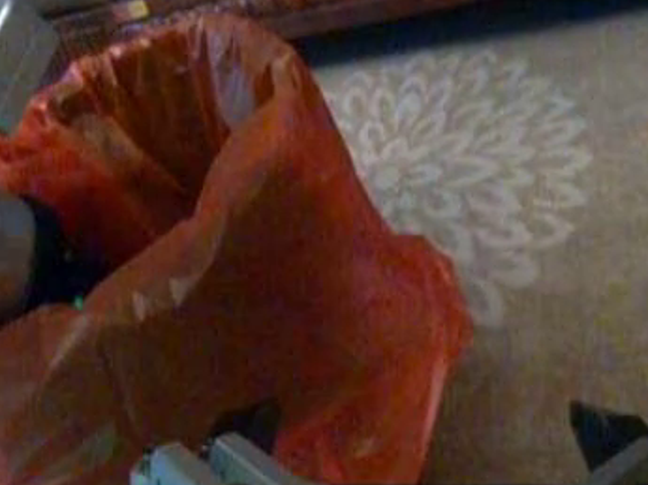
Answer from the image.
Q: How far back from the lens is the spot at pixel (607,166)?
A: ~590 mm.
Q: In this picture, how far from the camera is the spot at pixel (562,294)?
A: ~515 mm.
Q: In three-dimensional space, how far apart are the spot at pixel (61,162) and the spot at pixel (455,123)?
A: ~460 mm.
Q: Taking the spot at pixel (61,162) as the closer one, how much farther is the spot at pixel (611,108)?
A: ~225 mm.
